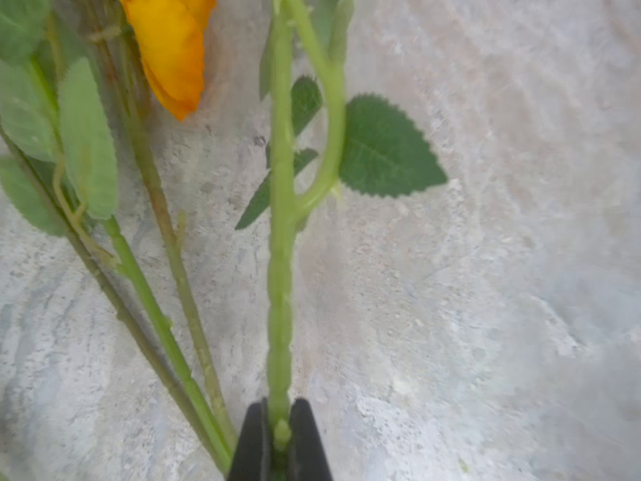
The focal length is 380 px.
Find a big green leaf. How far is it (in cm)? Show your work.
Pixel: (82, 118)
Endpoints: (74, 61), (99, 219)
Size in the image = sqrt((99 - 74)^2 + (219 - 61)^2) = 160 px
Physical size ≈ 5.0 cm
Depth = focal length * physical size / size in the image = 380 * 5.0 / 160 = 11.9 cm
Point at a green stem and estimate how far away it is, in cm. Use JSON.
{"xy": [162, 324], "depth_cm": 14.7}
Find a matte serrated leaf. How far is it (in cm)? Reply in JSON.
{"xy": [25, 199], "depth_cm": 16.3}
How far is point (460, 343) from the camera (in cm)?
15.1
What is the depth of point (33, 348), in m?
0.158
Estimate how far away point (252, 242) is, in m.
0.159
